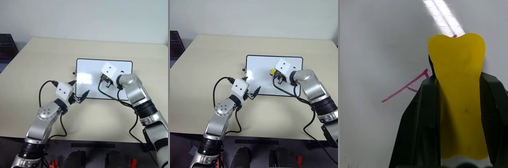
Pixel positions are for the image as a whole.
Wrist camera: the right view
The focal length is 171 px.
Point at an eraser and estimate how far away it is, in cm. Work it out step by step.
Pixel: (459, 90)
Opposite edges: (456, 37), (462, 155)
Size in the image = √((462 − 456)² + (155 − 37)²) = 118 px
Physical size ≈ 6.4 cm
Depth = focal length × physical size ÷ size in the image = 171 × 6.4 ÷ 118 = 9.3 cm
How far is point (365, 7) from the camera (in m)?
0.130
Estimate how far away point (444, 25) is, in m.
0.123
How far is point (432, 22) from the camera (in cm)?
12.4
